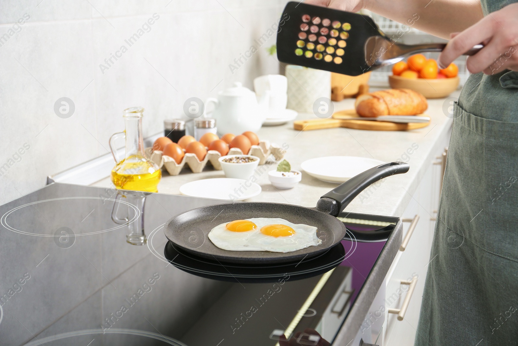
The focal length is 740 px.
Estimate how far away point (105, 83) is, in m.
1.394
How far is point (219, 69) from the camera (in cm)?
188.0
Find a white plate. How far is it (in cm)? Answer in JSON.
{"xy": [338, 167], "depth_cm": 148.2}
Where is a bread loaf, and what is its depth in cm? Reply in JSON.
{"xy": [390, 103], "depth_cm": 189.6}
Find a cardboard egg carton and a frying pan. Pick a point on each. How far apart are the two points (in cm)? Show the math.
Cardboard egg carton: at (214, 157), depth ≈ 147.1 cm
Frying pan: at (317, 216), depth ≈ 107.2 cm
Difference across the image ≈ 19.7 cm
Depth difference = 147.1 - 107.2 = 39.9 cm
Distance = √(difference across the image² + depth difference²) = √(19.7² + 39.9²) = 44.5 cm
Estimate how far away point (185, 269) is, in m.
0.963
